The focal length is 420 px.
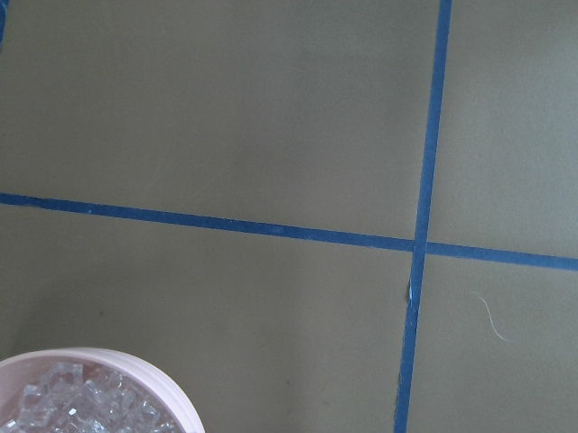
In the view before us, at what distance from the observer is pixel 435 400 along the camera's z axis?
0.343 m

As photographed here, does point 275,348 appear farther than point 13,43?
No

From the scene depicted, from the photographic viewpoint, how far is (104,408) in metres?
0.319

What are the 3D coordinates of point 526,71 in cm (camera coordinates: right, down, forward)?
(20.0, -12.1, 35.2)

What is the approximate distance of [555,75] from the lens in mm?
350

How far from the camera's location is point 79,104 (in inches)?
14.80

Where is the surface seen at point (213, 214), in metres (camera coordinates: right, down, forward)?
(-0.067, -0.001, 0.363)

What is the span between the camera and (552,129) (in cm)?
34.8

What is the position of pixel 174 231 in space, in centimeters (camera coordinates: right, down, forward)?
(-10.1, 1.4, 36.4)

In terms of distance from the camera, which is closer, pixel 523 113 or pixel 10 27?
pixel 523 113

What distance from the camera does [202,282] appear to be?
0.360m

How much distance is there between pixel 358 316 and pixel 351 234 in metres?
0.069

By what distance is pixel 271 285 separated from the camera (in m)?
0.356

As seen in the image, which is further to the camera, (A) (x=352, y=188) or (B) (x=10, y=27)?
(B) (x=10, y=27)

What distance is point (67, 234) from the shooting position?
14.59 inches

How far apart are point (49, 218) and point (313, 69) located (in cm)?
27.0

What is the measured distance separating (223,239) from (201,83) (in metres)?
0.139

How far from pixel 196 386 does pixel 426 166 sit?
0.271m

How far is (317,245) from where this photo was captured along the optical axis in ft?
1.166

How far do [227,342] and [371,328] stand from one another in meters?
0.123

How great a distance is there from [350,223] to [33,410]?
0.290 m
